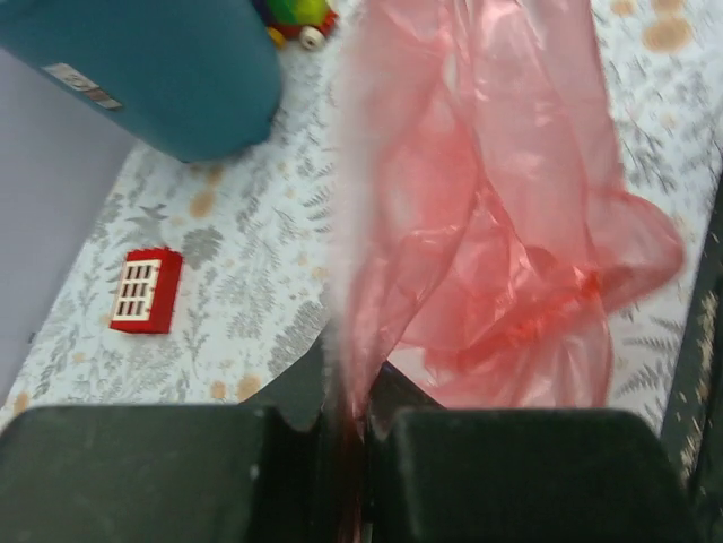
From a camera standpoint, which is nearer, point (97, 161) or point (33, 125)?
point (33, 125)

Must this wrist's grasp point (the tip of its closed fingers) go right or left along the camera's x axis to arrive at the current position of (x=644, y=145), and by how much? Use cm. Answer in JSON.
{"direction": "right", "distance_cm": 26.3}

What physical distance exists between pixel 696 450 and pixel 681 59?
0.34 m

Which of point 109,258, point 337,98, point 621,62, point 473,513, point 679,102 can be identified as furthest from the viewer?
point 109,258

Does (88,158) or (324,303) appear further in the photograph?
(88,158)

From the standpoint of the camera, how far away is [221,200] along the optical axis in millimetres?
555

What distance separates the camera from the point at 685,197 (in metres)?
0.37

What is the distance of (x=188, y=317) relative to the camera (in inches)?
20.38

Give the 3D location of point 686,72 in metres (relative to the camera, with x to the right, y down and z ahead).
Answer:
(0.304, -0.185, 0.399)

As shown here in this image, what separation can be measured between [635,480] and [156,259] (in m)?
0.55

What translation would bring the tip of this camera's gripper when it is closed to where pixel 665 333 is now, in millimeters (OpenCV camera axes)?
(247, 27, 194)

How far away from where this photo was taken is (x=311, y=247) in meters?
0.49

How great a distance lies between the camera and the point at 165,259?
52.1cm

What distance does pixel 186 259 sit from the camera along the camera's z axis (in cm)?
54.6

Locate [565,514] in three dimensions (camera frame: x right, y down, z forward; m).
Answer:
(0.014, 0.016, 0.029)

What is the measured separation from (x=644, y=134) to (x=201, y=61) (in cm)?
42.4

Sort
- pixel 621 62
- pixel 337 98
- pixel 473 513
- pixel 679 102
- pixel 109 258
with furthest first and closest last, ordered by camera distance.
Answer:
pixel 109 258
pixel 337 98
pixel 621 62
pixel 679 102
pixel 473 513

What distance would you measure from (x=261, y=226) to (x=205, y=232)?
0.270 ft

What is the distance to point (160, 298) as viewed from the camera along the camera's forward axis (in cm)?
51.3

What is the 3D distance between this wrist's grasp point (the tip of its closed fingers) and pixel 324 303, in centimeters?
31.1

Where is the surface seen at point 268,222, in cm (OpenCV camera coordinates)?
(-9.8, -6.2, 51.8)

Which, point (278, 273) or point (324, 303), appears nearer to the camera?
point (324, 303)

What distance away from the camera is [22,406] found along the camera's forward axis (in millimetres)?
572

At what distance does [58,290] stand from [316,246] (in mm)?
405

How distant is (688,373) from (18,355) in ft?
2.49

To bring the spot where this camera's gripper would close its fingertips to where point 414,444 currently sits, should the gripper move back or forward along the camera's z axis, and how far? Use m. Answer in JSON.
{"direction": "back", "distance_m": 0.117}

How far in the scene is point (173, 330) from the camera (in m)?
0.52
